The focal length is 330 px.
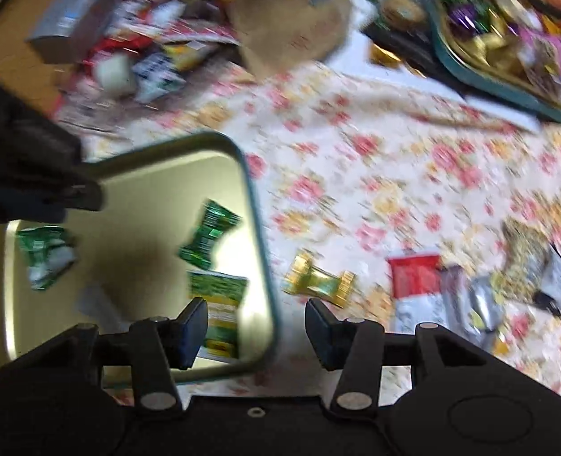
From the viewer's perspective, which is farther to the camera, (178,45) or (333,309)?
(178,45)

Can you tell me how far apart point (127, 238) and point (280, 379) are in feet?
0.628

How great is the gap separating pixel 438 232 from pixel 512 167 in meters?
0.121

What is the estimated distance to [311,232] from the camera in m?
0.289

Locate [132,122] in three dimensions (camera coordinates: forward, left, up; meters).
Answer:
(0.310, 0.152, 0.109)

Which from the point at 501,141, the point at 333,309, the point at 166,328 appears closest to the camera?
the point at 166,328

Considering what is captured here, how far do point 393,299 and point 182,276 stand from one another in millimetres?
183

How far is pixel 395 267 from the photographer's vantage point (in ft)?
0.886

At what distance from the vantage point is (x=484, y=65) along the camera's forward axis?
249 mm

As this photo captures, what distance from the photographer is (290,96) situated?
0.961 ft

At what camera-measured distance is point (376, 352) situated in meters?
0.076

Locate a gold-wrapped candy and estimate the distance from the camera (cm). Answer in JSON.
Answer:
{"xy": [318, 279], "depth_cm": 26.7}

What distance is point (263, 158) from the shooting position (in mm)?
310

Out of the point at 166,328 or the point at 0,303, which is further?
the point at 0,303

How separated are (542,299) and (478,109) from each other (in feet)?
0.645

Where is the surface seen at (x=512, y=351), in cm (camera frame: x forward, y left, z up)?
(24.1, -21.7, -11.4)

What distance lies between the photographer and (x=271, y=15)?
0.275m

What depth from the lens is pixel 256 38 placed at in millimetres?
290
